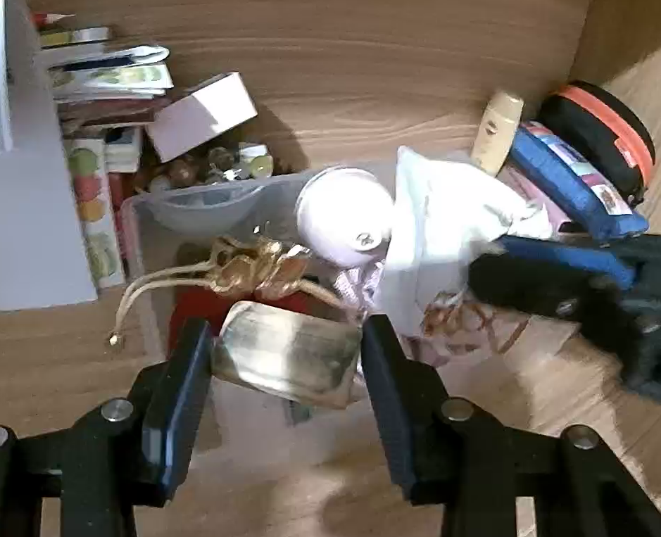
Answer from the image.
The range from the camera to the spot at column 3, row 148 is 0.126 m.
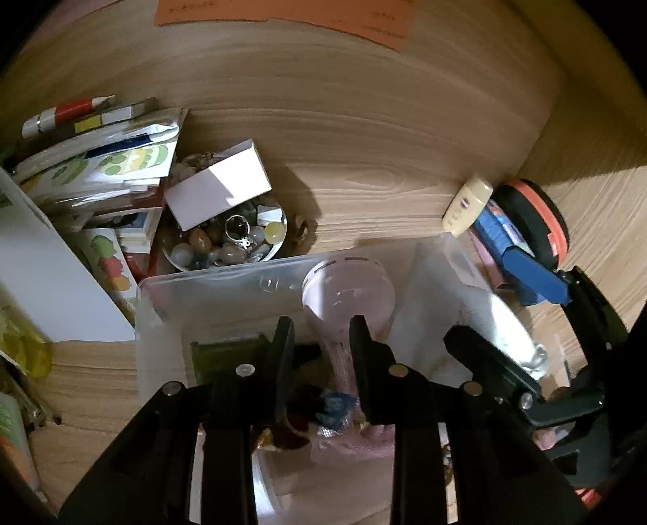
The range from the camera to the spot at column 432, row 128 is 0.237 m.
